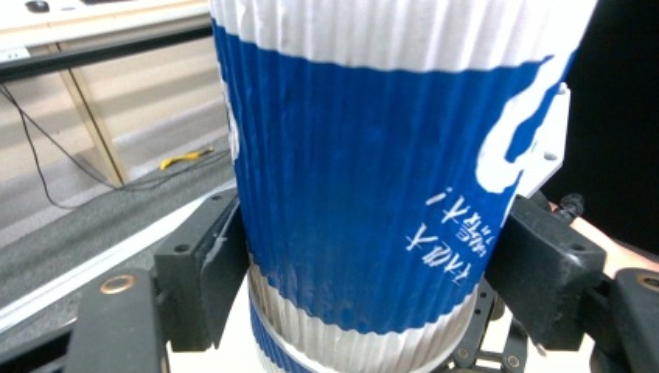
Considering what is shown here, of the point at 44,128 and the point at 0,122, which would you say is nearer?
the point at 0,122

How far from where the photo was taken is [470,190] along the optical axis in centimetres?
5.5

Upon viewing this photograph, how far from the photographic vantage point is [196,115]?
179.4cm

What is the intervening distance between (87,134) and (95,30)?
43.8 centimetres

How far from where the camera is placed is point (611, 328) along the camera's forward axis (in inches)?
2.40

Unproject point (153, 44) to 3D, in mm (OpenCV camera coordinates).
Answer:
(-556, -448, 1053)

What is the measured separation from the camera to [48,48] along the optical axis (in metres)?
1.15

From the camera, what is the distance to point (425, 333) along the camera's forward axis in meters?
0.07

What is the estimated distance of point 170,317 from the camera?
6.8cm

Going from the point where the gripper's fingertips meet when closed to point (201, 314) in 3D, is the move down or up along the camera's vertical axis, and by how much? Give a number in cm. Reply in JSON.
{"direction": "down", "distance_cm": 1.9}

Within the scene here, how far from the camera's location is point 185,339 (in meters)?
0.07

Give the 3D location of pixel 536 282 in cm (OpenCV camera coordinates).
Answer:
(4.5, 2.1, 7.3)

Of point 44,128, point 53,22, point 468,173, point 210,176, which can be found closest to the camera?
point 468,173

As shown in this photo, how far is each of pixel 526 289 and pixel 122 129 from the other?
1754 mm

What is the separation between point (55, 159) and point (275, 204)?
1698 mm

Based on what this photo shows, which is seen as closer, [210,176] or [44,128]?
[44,128]

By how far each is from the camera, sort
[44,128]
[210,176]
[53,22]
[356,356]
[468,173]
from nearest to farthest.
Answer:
[468,173] → [356,356] → [53,22] → [44,128] → [210,176]

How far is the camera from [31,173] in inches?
51.73

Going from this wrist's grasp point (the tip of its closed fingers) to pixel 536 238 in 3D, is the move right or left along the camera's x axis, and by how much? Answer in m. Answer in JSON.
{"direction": "right", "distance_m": 0.035}

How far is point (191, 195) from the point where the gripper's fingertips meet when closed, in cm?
161.3

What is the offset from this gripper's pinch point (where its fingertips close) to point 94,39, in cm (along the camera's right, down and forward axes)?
(-86.7, -54.3, 110.2)

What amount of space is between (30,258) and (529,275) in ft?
5.52

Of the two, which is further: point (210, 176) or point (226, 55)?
point (210, 176)

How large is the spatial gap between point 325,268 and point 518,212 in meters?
0.05

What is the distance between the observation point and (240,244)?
0.09 m

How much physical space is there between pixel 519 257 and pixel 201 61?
1.83 m

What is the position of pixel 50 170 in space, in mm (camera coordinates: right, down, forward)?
(-1132, -67, 1356)
